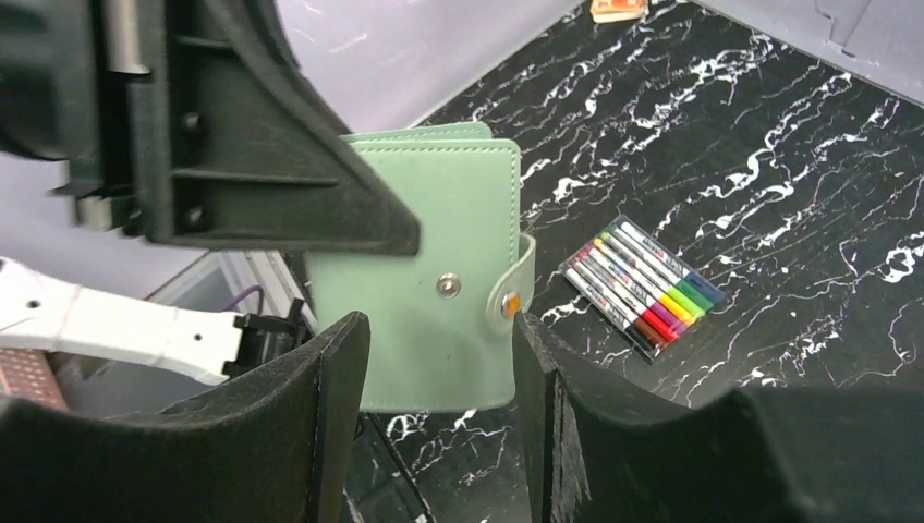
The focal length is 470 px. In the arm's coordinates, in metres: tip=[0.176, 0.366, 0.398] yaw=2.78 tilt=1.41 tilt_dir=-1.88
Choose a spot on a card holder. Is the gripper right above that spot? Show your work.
Card holder: at (437, 299)
Going straight down, the gripper lands at: (470, 358)
Gap right in the image ~ -0.007 m
Gap up in the image ~ 0.019 m
Image right, in the arm's axes = (cos(yaw), sin(yaw)) = (cos(2.78), sin(2.78)) = (-0.935, 0.354)
Image up, in the arm's axes = (-sin(yaw), cos(yaw)) = (-0.354, -0.935)
Move = gap right * image right + gap up * image up = -0.007 * (-0.935, 0.354) + 0.019 * (-0.354, -0.935) = (0.000, -0.020) m
New position = tip + move = (0.176, 0.366) + (0.000, -0.020) = (0.176, 0.346) m
Distance to move = sqrt(0.000**2 + (-0.020)**2) = 0.02000 m
Lined up (within 0.02 m)? 0.02000 >= 0.02, so no
